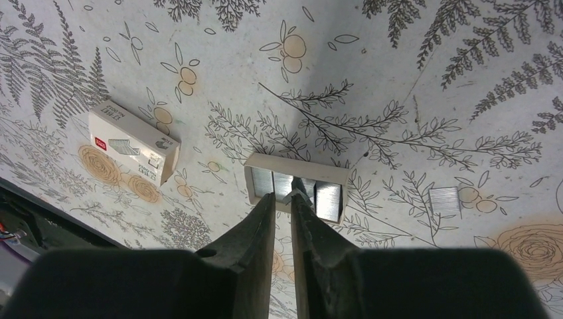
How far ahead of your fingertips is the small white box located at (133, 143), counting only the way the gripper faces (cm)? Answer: 3.7
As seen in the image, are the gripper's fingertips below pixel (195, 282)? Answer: no
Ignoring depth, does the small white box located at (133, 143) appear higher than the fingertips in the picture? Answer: yes
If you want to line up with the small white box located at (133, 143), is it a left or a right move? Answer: left
